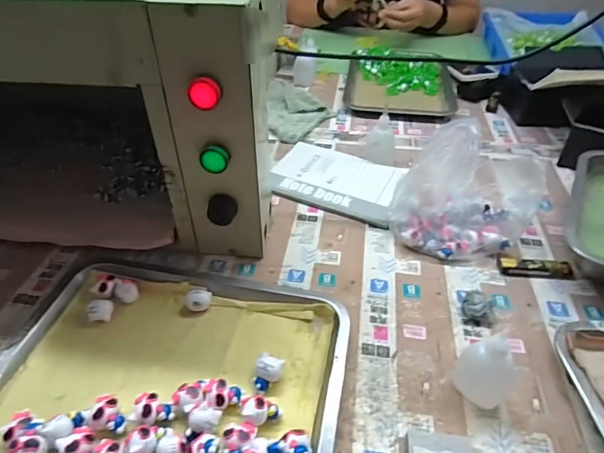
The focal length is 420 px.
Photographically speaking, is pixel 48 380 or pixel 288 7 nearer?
pixel 48 380

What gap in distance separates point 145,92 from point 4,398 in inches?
11.71

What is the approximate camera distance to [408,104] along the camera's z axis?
2.669 ft

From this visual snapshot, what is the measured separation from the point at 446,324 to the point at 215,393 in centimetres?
24.3

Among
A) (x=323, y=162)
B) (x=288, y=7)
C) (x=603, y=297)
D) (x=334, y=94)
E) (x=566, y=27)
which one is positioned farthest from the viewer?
(x=288, y=7)

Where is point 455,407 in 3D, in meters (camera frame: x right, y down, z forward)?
(0.136, 0.160, 0.375)

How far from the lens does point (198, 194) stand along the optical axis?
450 mm

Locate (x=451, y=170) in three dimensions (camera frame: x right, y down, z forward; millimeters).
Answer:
(184, -69, 519)

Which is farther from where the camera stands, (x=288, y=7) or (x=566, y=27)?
(x=288, y=7)

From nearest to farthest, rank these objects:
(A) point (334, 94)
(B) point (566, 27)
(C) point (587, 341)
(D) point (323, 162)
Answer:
(C) point (587, 341), (D) point (323, 162), (A) point (334, 94), (B) point (566, 27)

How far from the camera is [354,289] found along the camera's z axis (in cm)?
47.0

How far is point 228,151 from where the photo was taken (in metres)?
0.411

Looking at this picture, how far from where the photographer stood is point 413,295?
1.538 ft

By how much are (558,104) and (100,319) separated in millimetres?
694

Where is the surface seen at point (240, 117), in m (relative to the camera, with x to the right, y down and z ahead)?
(-0.057, -0.100, 0.384)

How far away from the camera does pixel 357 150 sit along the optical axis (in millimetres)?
683

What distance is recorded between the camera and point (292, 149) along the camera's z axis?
67.8cm

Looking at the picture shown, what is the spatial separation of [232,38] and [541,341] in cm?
40.7

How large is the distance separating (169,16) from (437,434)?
1.332 feet

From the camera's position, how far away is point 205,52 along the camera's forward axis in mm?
350

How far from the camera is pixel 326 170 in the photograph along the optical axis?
2.069 feet

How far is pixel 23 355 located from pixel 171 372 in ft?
0.457

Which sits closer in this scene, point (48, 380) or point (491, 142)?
point (48, 380)
